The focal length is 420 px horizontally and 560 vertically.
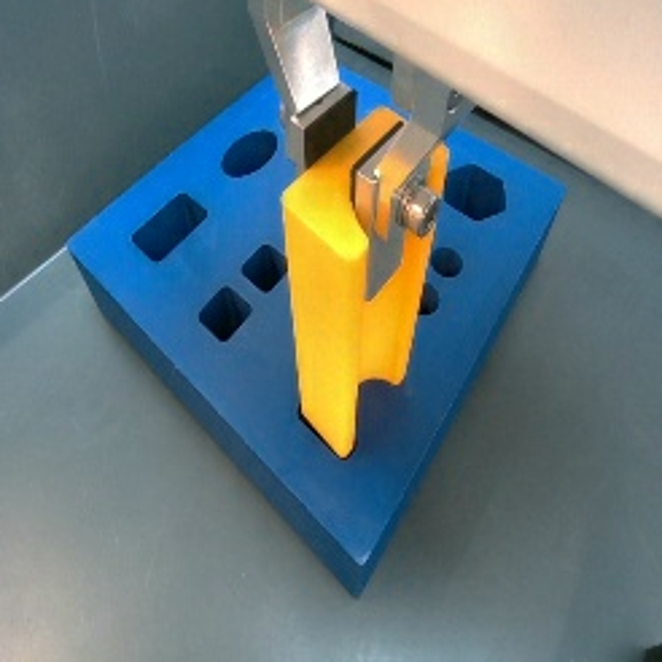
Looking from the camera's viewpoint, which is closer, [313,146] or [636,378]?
[313,146]

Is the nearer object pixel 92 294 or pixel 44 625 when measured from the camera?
pixel 44 625

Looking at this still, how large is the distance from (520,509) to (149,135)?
1.148ft

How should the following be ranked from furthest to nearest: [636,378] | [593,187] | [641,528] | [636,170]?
[593,187] → [636,378] → [641,528] → [636,170]

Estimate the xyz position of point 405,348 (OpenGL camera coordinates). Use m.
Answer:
(0.033, -0.006, -0.190)

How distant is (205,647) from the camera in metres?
0.200

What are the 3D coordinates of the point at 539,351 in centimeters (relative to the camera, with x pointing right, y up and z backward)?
(13.8, -1.0, -27.8)

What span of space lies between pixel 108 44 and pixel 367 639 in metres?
0.349

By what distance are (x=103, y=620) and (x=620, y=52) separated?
0.253 metres

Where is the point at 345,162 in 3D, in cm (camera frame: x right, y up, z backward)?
(0.5, 3.9, -13.0)

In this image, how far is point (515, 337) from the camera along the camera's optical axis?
0.283 m

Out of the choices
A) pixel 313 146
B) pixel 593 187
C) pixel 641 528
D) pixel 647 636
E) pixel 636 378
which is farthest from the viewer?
pixel 593 187

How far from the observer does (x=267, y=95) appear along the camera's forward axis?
0.327 meters

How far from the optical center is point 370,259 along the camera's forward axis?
0.127 metres

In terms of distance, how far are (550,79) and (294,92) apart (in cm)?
7.4

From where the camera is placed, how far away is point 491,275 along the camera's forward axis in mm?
240

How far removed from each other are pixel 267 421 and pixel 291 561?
0.203 feet

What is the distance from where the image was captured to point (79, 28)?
296mm

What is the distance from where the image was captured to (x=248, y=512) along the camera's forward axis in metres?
0.230

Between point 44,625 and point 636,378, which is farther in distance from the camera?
point 636,378

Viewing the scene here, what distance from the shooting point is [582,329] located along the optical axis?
0.934ft

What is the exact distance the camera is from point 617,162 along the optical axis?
6.3cm
